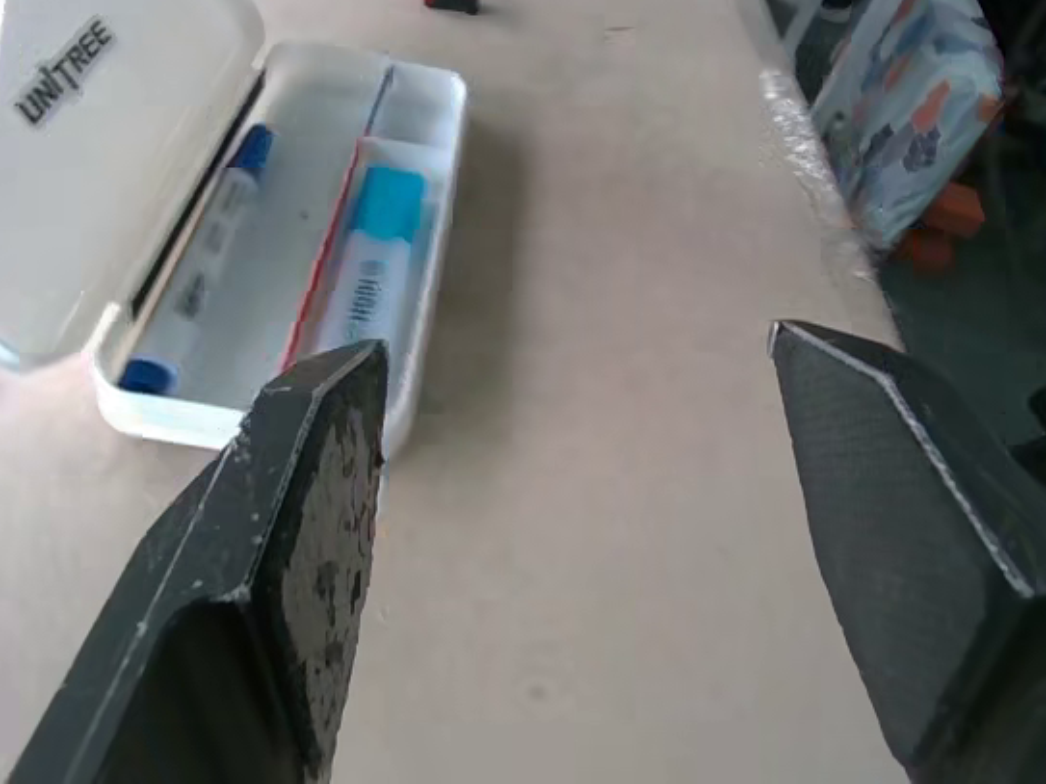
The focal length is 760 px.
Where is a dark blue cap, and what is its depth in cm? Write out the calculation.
Position in the image: (390, 197)
Endpoints: (358, 195), (421, 213)
Span in the image = √((421 − 358)² + (213 − 195)²) = 66 px
Real span ≈ 2.2 cm
Distance = focal length × real span ÷ span in the image = 760 × 2.2 ÷ 66 = 25.3 cm
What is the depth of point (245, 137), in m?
0.27
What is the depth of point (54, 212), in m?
0.19
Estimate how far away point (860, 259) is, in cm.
31.3
